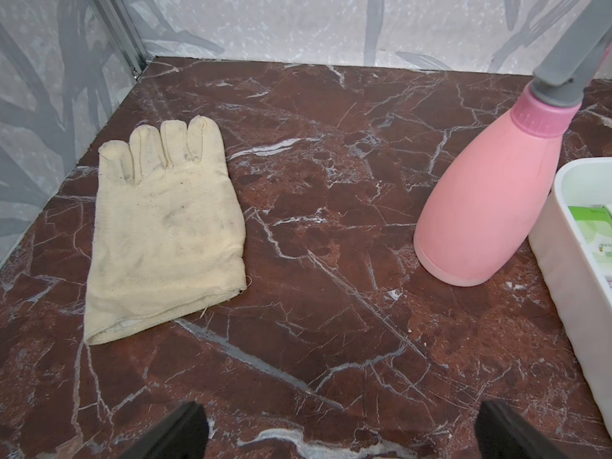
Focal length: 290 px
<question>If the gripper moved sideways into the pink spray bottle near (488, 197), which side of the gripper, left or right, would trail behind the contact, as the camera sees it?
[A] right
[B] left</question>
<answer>[B]</answer>
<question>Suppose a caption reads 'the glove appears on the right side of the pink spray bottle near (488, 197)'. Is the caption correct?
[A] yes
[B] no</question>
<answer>[B]</answer>
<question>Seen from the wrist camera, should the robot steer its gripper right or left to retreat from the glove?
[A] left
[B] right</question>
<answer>[B]</answer>
